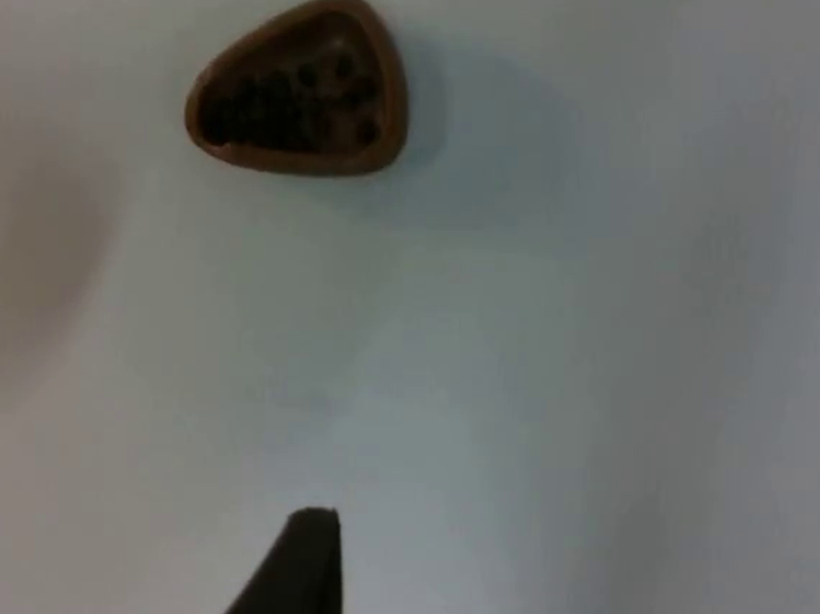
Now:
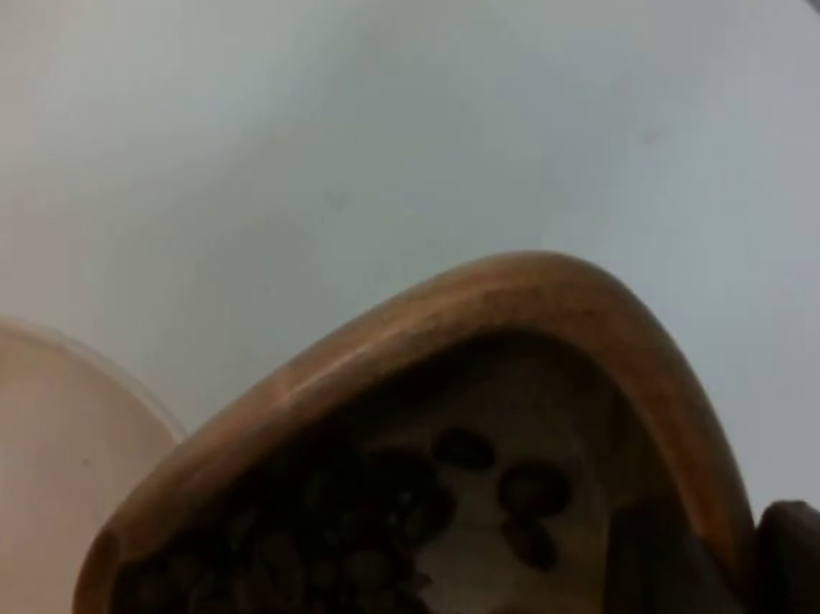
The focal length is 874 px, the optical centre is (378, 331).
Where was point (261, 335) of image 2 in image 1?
[100, 118]
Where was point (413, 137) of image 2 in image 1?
out of view
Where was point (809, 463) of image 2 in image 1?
[706, 57]
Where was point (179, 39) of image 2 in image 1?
out of view
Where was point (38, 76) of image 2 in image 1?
out of view
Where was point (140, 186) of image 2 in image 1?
out of view
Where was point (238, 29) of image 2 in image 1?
out of view
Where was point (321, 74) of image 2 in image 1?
out of view
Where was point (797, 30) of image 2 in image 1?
out of view
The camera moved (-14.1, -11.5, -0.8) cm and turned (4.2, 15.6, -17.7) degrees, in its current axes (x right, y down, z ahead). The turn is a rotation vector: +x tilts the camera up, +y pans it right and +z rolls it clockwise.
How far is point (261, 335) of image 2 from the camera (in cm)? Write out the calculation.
Same point in image 1: (100, 118)
Lens distortion: small
Corrected for the turn = (100, 118) rotated by (-4.2, -15.6, 17.7) degrees = (-100, 42)
Disparity in x = -100 − 261 = -361 px
Pixels from centre = -100 − 378 = -478 px
Depth = (focal length × move right − pixels from centre × move ahead) / disparity = (874 × (-14.1) − (-478) × (-0.8)) / (-361) = (-12323.4 − 382.4) / (-361) = -12705.8 / (-361) = 35.2 cm
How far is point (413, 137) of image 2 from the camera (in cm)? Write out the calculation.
Same point in image 1: out of view, so can't triangulate
Estimated depth ≈ 37.2 cm
